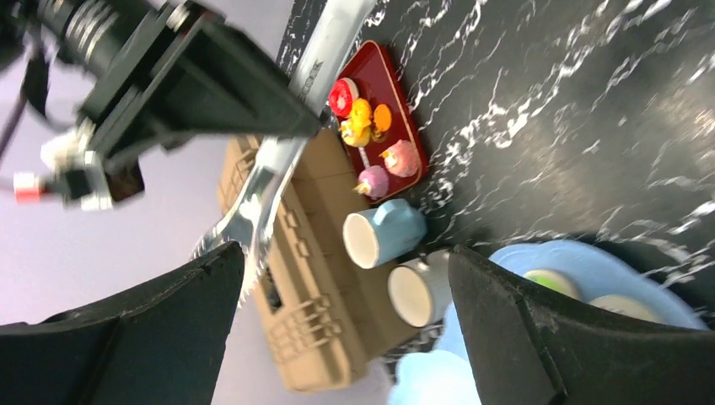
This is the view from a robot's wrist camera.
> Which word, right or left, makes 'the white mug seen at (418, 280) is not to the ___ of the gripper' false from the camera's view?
Right.
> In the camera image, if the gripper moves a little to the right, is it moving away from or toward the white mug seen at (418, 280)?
Toward.
